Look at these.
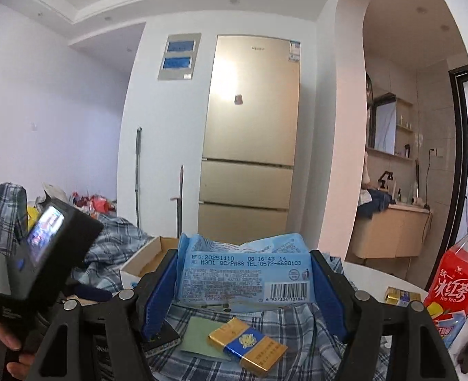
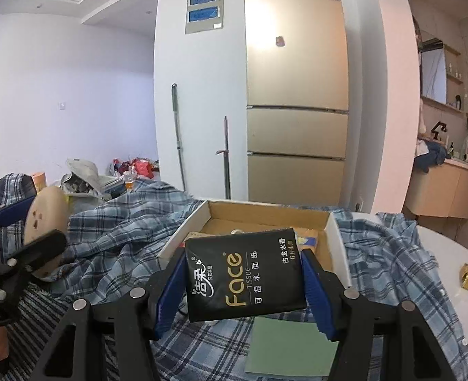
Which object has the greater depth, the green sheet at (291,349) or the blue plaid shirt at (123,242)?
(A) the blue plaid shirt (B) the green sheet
(A) the blue plaid shirt
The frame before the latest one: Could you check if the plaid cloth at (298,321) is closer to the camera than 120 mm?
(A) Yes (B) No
(B) No
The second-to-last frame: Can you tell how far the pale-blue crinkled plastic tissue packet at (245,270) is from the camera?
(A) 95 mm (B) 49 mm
(A) 95 mm
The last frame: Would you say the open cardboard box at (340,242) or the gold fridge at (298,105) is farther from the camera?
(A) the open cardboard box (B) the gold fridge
(B) the gold fridge
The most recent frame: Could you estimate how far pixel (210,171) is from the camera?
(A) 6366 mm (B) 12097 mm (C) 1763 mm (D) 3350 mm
(C) 1763 mm
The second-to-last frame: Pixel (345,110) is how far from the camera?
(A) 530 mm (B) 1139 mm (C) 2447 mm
(B) 1139 mm
